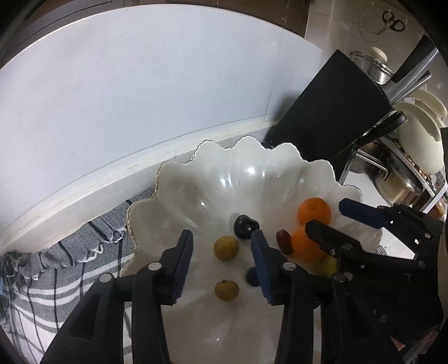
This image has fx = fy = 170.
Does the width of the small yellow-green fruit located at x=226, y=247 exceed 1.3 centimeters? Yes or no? yes
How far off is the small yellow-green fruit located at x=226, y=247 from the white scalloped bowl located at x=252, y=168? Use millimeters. approx. 116 millimeters
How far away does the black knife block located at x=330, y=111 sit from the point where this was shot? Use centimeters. approx. 18.8 centimeters
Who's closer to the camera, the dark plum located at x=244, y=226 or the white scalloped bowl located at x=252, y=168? the dark plum
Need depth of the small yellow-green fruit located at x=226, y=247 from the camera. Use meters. approx. 0.169 meters
